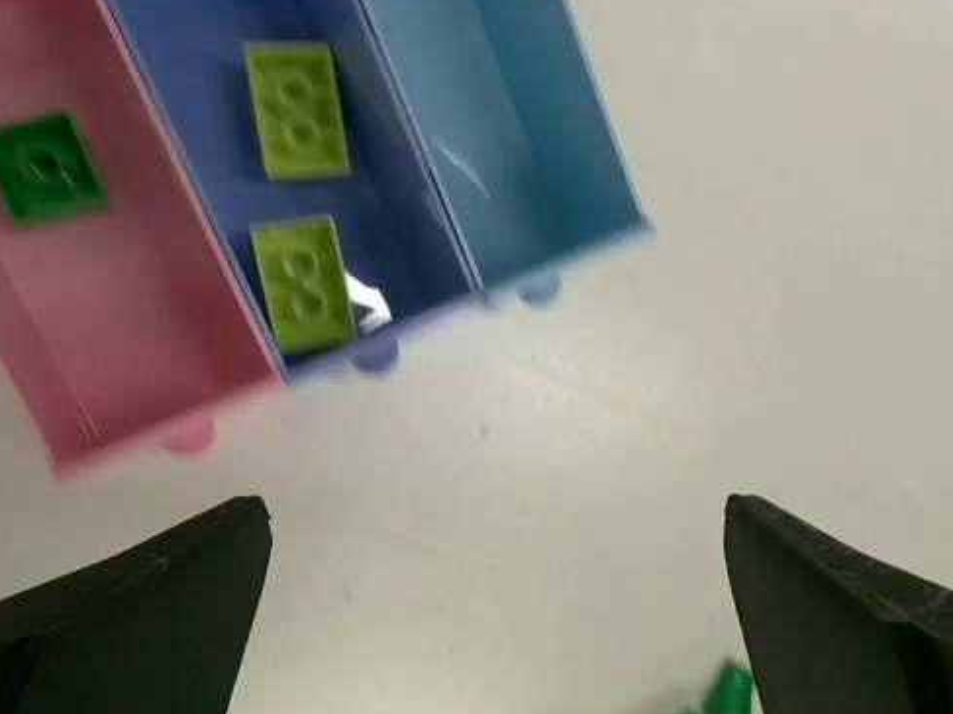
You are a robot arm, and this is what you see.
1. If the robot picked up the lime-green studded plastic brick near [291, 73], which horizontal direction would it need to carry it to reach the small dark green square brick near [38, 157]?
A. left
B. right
A.
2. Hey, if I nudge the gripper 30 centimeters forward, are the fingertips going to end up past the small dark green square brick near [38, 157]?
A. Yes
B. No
A.
